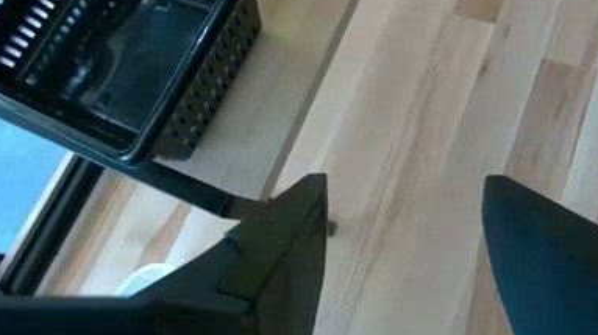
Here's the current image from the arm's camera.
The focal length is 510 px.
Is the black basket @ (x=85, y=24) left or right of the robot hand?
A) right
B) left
B) left

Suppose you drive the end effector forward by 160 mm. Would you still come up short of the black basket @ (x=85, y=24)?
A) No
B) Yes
B) Yes

